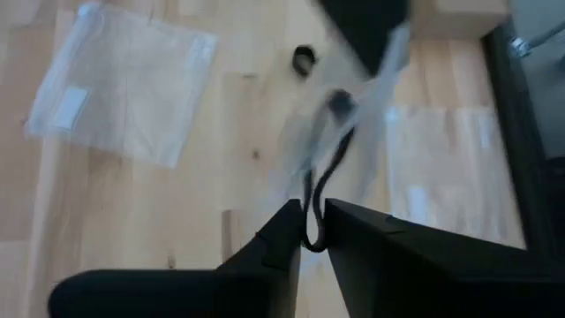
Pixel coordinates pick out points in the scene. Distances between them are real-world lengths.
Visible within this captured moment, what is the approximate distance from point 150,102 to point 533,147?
0.461 meters

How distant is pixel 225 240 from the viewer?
29.5 centimetres

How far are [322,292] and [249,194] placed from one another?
0.420 feet

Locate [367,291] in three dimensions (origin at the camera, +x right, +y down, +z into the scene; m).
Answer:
(0.018, 0.028, 0.061)

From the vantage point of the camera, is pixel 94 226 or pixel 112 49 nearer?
pixel 94 226

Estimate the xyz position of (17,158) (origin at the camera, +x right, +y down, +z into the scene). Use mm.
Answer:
(-265, -1, 281)

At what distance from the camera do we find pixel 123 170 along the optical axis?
294 millimetres

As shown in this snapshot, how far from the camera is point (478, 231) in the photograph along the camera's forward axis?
0.337 meters

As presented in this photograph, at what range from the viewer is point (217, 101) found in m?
0.325

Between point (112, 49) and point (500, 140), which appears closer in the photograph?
point (112, 49)

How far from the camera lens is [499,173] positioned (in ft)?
1.174

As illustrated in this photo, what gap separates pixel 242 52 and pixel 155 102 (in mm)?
116

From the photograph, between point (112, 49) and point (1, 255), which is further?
point (112, 49)

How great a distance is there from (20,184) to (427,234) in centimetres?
36.0

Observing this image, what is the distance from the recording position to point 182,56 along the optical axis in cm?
32.9

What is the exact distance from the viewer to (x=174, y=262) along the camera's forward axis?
0.283m

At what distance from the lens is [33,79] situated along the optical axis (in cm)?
29.9
